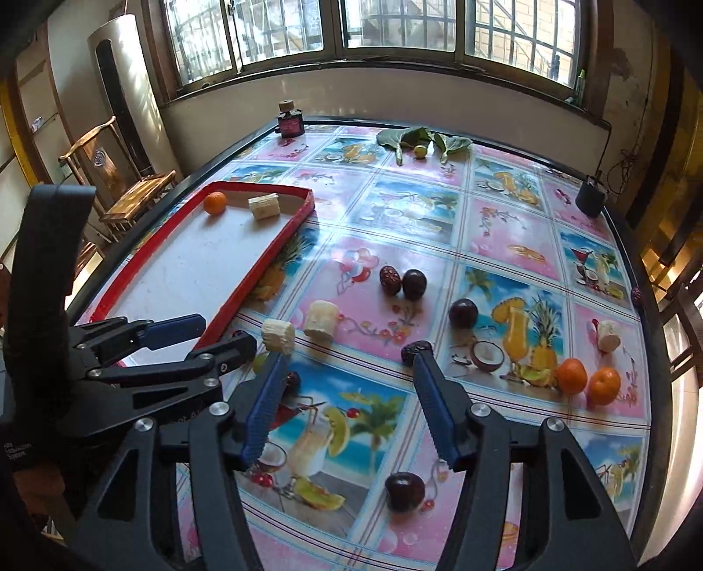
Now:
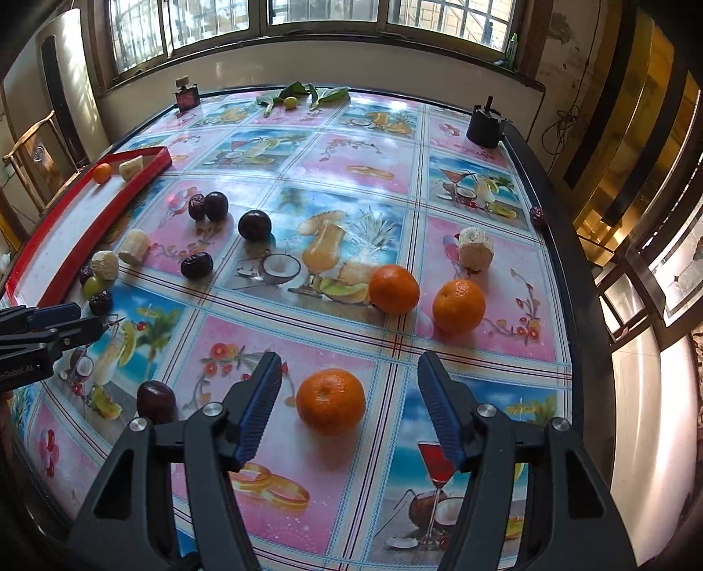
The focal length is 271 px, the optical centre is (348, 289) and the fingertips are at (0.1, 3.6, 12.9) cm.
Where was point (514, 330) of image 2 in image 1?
[624, 397]
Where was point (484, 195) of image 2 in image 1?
[602, 276]
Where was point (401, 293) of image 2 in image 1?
[579, 382]
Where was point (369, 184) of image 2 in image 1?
[531, 268]
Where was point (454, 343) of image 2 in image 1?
[595, 410]
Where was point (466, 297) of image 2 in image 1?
[614, 382]
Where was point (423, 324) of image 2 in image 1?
[580, 398]
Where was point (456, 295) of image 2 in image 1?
[609, 381]
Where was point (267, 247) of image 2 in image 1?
[473, 333]
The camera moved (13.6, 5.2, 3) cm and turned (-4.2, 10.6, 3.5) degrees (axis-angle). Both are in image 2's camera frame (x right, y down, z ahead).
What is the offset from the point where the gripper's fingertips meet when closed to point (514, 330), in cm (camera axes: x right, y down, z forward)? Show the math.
In image 1: (624, 397)
Lens distortion: too large to triangulate
Depth by eye ~ 17.7 cm
Right of the camera ~ 12.6 cm
Down from the camera ~ 3.2 cm
Offset = (right, down, depth) - fingertips = (12.6, 3.2, 17.7) - (0.1, 3.6, 12.9) = (12.5, -0.4, 4.8) cm
Between the fingers? no
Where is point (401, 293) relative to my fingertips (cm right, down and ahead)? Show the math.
In image 1: (579, 382)
Lens distortion: too large to triangulate
Depth by eye ~ 16.4 cm
Right of the camera = (x - centre x) * depth / focal length = (401 - 348) * 16.4 / 271 = 3.2 cm
Down from the camera = (y - centre y) * depth / focal length = (293 - 289) * 16.4 / 271 = 0.2 cm
Offset = (right, down, depth) - fingertips = (3.2, 0.2, 16.4) - (0.1, 3.6, 12.9) = (3.1, -3.4, 3.5) cm
Between the fingers? no
